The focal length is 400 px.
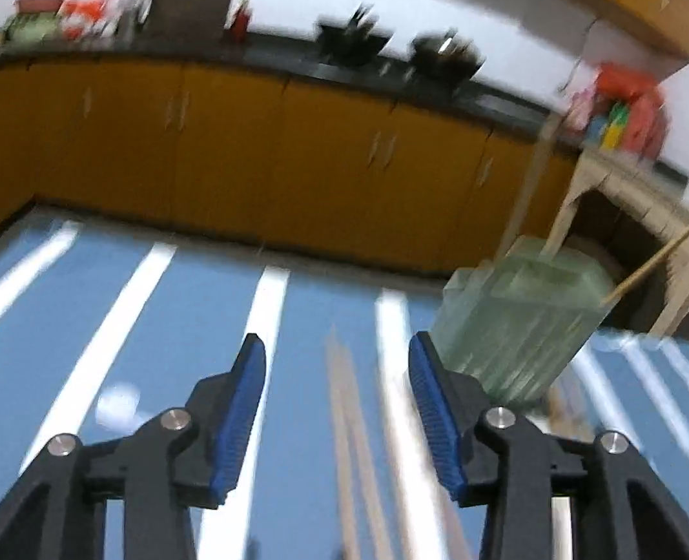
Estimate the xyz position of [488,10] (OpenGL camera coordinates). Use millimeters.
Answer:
(707, 1281, -1492)

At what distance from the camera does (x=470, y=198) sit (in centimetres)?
147.0

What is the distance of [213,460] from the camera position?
2.78 inches

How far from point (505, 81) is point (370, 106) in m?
0.925

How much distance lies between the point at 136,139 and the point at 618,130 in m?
2.247

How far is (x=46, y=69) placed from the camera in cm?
108.5

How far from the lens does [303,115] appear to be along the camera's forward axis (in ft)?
4.204

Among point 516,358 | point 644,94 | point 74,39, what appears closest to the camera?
point 516,358

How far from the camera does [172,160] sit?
135.8cm

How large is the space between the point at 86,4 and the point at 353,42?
1406mm

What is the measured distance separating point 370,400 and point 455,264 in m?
1.410

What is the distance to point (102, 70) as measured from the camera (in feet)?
3.696

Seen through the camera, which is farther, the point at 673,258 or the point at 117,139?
the point at 117,139

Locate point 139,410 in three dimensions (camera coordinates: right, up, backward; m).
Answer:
(-0.154, -0.101, -0.260)

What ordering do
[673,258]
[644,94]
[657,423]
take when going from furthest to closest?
[644,94] → [673,258] → [657,423]

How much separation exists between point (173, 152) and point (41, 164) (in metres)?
0.703

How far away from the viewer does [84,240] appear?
0.398m

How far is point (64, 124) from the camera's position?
4.043 feet

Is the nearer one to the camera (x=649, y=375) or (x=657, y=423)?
(x=657, y=423)

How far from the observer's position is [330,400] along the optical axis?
1.050 ft

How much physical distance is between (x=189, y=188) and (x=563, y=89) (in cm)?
191.0

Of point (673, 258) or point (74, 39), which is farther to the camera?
point (74, 39)

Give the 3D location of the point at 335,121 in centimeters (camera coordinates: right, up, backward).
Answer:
(-3.0, 54.8, -129.6)
